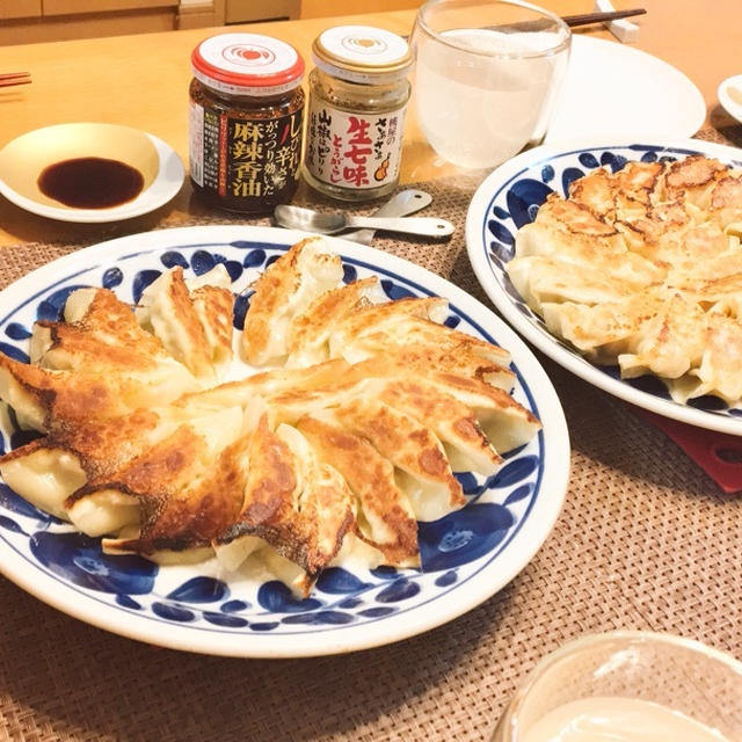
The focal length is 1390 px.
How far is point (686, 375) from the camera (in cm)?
67.0
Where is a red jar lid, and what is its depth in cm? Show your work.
Position in the image: (247, 64)
Opposite edges: (190, 59), (303, 70)
Apparent span = sqrt((303 - 190)^2 + (70 - 59)^2) = 114 px
Real span ≈ 5.9 cm
Depth = focal length * real span / apparent span = 1390 * 5.9 / 114 = 71.9 cm
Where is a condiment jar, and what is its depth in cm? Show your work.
Position in the image: (246, 122)
Opposite edges: (246, 34), (246, 210)
Apparent span = 210 - 34 = 176 px
Real span ≈ 9.3 cm
Depth = focal length * real span / apparent span = 1390 * 9.3 / 176 = 73.4 cm
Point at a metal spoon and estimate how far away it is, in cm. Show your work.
Position in the image: (359, 222)
Opposite edges: (274, 215), (452, 228)
Apparent span = sqrt((452 - 274)^2 + (228 - 215)^2) = 178 px
Real span ≈ 9.9 cm
Depth = focal length * real span / apparent span = 1390 * 9.9 / 178 = 77.3 cm
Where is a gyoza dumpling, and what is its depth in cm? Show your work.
Position in the image: (405, 335)
Opposite edges: (333, 333), (509, 354)
Apparent span = sqrt((509 - 333)^2 + (354 - 333)^2) = 177 px
Real span ≈ 8.1 cm
Depth = focal length * real span / apparent span = 1390 * 8.1 / 177 = 63.6 cm
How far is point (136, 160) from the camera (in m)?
0.791
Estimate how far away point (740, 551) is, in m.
0.633
